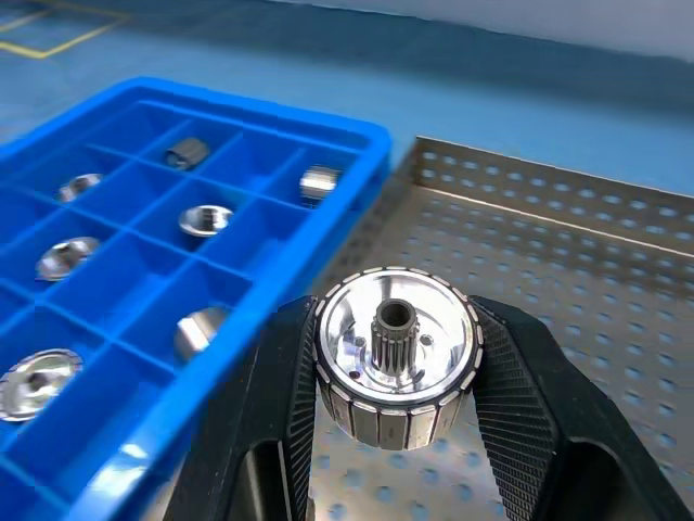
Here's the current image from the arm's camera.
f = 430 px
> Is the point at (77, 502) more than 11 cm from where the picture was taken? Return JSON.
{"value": true}
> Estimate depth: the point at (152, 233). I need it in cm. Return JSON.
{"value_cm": 28.1}
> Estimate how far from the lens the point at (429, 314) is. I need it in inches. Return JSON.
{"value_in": 3.5}
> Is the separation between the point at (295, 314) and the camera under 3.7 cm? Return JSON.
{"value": false}
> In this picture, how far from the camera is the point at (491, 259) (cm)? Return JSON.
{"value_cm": 29.0}
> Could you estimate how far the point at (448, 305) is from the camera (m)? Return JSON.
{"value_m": 0.089}
